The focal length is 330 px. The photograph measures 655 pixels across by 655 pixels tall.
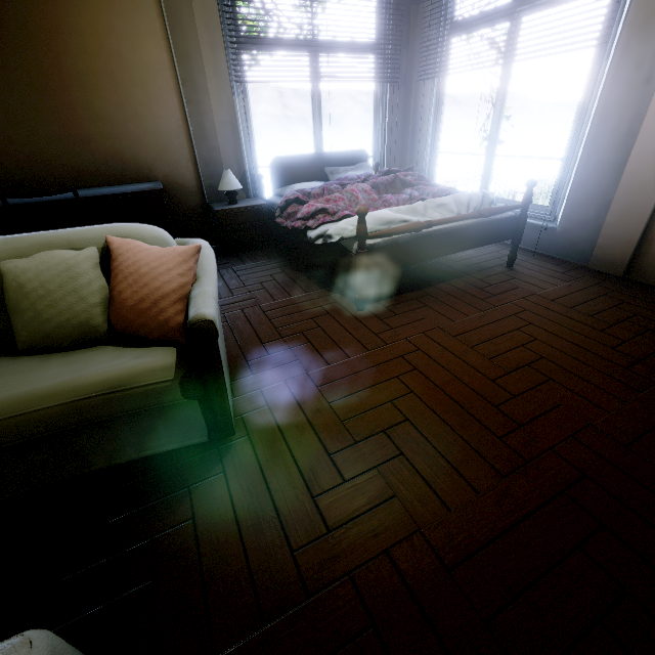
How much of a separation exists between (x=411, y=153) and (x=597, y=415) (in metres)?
4.27

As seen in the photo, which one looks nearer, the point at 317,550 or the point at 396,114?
the point at 317,550

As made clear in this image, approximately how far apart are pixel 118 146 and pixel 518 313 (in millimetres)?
4001

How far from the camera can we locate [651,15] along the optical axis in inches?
90.3

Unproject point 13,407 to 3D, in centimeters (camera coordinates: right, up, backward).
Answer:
(-105, -27, -110)

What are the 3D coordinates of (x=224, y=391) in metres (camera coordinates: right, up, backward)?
(-0.42, -0.26, -1.32)

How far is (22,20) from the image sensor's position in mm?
2672

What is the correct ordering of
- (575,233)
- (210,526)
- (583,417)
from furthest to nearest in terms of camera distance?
(575,233)
(583,417)
(210,526)

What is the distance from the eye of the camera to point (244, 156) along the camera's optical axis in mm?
3811

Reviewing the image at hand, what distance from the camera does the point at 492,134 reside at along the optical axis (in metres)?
3.58

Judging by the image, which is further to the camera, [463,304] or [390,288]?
[390,288]

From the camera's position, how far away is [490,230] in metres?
2.81

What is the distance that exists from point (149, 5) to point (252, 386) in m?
3.61

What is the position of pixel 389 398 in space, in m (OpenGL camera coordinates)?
(0.32, -0.37, -1.71)

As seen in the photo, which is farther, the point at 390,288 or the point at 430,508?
the point at 390,288

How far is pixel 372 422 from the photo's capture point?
62.4 inches

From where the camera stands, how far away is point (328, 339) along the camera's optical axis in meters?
2.22

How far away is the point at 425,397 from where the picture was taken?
1.71m

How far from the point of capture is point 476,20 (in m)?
3.41

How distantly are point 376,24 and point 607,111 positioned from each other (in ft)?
8.29

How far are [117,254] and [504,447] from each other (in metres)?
1.87

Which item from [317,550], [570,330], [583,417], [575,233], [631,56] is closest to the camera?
[317,550]

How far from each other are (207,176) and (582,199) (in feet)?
12.5
